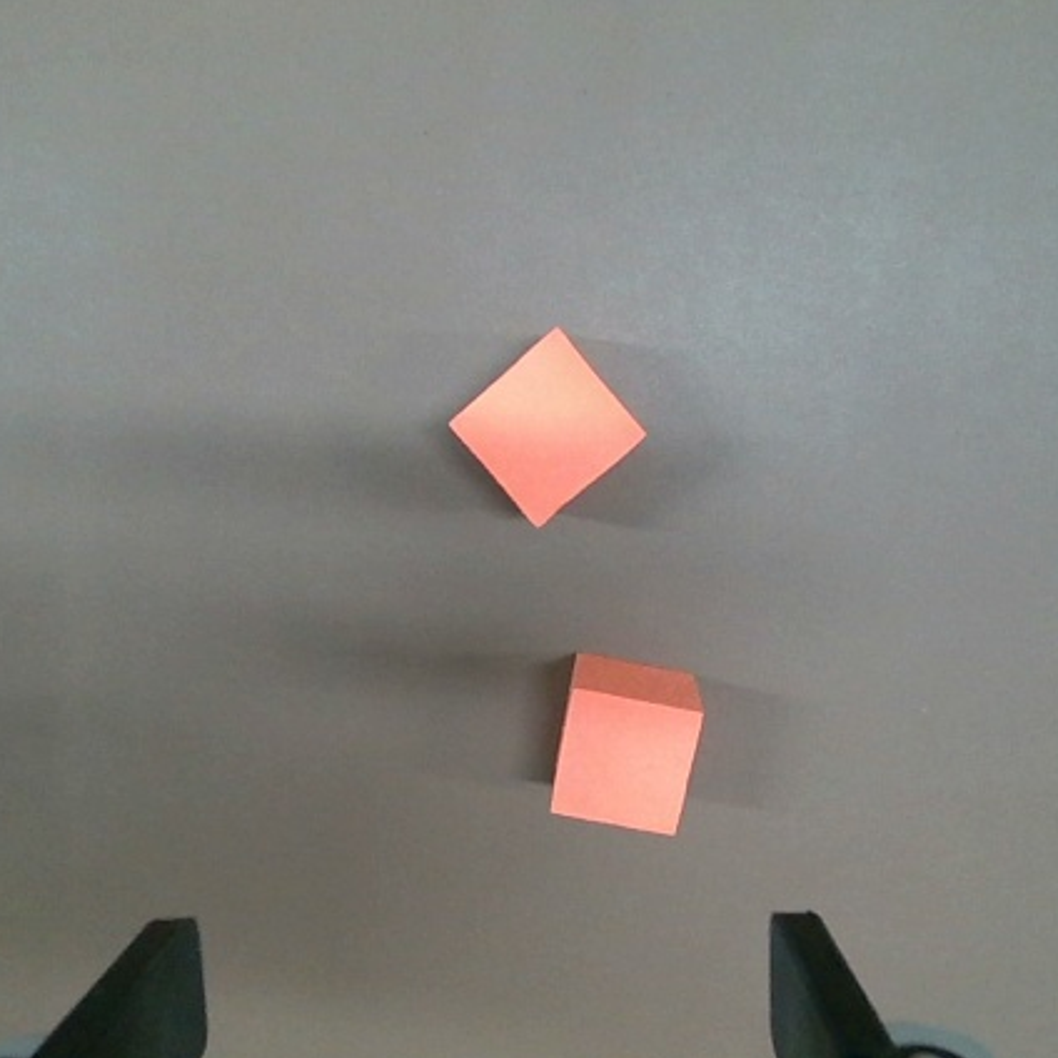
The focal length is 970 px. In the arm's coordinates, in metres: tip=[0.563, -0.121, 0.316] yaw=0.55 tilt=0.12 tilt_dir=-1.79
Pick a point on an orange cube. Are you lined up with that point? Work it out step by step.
Orange cube: pixel (632, 729)
Spot straight below the gripper: (574, 569)
Gap right in the picture ≈ 0.028 m
Gap up in the picture ≈ -0.061 m
Picture right, in the arm's axes = (cos(yaw), sin(yaw)) = (cos(0.55), sin(0.55)) = (0.853, 0.523)
Picture up, in the arm's axes = (-sin(yaw), cos(yaw)) = (-0.523, 0.853)
Move = gap right × picture right + gap up × picture up = 0.028 × (0.853, 0.523) + (-0.061) × (-0.523, 0.853) = (0.056, -0.037) m
New position = tip + move = (0.563, -0.121) + (0.056, -0.037) = (0.619, -0.158) m
Distance to move = √(0.056² + (-0.037)²) = 0.067 m
Lined up (within 0.02 m)? 0.067 ≥ 0.02, so no
